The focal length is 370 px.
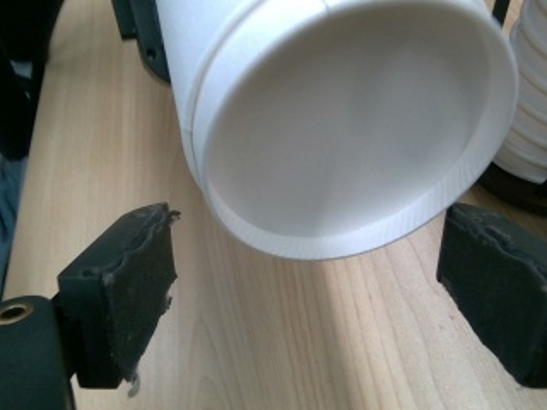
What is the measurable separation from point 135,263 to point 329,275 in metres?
0.149

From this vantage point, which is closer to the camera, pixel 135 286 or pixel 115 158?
pixel 135 286

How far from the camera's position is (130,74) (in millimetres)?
325

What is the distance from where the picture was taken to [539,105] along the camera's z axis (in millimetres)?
168

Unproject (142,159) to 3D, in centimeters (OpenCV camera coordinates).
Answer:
(-9.6, -3.3, 27.3)

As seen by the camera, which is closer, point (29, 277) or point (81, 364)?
point (81, 364)

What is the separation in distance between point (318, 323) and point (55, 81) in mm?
317

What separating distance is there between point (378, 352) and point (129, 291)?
0.493 feet

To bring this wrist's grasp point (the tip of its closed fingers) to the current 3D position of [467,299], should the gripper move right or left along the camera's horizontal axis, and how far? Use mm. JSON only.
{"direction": "right", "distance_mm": 35}

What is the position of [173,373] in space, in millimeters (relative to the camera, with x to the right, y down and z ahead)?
(-52, 88, 195)

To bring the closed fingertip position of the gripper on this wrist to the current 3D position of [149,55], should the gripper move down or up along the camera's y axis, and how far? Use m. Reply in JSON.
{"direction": "up", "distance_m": 0.058}

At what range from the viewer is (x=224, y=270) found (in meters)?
0.219

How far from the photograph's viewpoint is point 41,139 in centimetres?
30.2

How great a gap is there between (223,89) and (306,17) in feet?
0.069

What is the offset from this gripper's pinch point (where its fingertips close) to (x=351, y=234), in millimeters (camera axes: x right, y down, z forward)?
(15, 3, 5)

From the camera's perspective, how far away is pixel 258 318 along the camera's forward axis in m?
0.202

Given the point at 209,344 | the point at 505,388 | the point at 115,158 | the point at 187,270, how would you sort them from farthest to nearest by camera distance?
the point at 115,158 > the point at 187,270 > the point at 209,344 > the point at 505,388

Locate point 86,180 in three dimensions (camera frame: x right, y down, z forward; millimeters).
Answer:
(-137, -18, 272)

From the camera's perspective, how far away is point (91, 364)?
2.65 inches

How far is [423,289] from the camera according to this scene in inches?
7.70

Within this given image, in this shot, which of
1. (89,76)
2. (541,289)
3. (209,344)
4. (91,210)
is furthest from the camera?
(89,76)

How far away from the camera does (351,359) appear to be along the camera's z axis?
184 mm

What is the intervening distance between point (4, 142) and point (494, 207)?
50.0cm

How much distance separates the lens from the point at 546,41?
0.501 feet

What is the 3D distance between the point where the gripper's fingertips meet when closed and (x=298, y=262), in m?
0.105

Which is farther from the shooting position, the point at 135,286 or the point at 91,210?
the point at 91,210

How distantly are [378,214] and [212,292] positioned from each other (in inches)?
5.05
